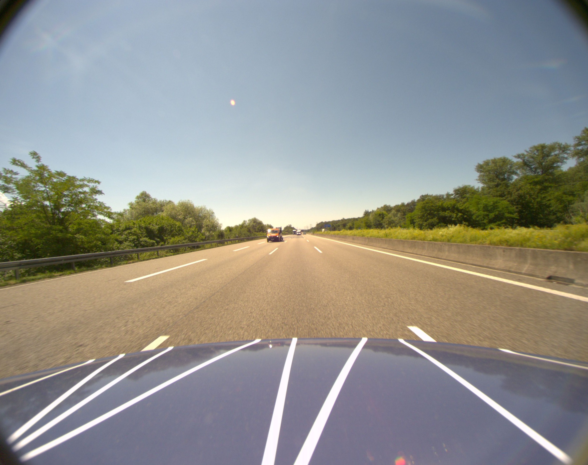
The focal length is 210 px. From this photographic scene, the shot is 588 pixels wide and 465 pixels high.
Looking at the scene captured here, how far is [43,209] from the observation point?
11.1m

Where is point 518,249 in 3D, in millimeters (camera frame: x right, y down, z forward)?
(7599, 509, 7010)

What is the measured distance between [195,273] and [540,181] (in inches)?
4120

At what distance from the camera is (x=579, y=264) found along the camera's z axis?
5204 mm

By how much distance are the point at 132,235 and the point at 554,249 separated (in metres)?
25.4

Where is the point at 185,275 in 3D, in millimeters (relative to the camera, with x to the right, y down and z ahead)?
(-4553, 1704, 8561)

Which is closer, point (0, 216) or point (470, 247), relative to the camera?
point (470, 247)

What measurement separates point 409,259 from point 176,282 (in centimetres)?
1114

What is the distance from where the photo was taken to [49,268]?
8.65 m

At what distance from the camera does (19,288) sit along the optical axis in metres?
7.34

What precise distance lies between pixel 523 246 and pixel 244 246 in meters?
23.6

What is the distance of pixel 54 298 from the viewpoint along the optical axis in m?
5.97

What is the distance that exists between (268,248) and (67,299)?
16.1 m

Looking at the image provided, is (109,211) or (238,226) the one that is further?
(238,226)

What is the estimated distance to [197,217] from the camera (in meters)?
40.2

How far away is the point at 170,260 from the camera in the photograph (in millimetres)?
14036

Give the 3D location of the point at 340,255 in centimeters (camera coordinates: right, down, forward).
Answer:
(300, 138, 1361)

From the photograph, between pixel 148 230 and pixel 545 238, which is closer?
pixel 545 238

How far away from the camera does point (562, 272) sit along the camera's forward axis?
5.51 m

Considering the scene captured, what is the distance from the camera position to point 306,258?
40.1 ft

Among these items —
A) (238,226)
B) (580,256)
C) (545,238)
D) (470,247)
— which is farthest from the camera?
(238,226)

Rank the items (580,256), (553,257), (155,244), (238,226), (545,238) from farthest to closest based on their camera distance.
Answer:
(238,226) > (155,244) > (545,238) > (553,257) > (580,256)

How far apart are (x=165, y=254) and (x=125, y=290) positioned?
1419 centimetres
